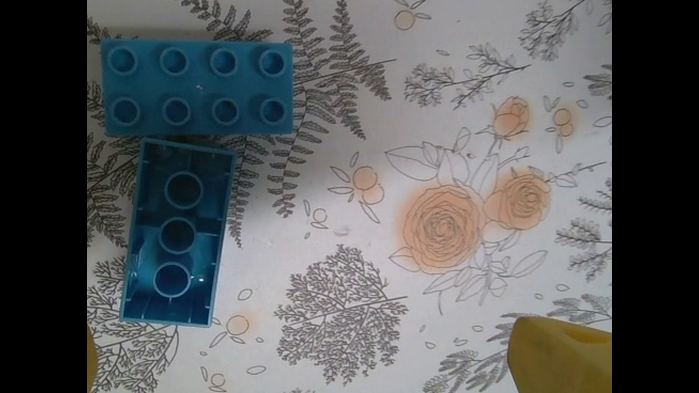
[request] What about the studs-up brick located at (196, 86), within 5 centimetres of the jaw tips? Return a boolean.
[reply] false
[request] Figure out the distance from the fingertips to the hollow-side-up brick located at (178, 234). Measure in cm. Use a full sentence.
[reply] The gap from the gripper tips to the hollow-side-up brick located at (178, 234) is around 6.5 centimetres.
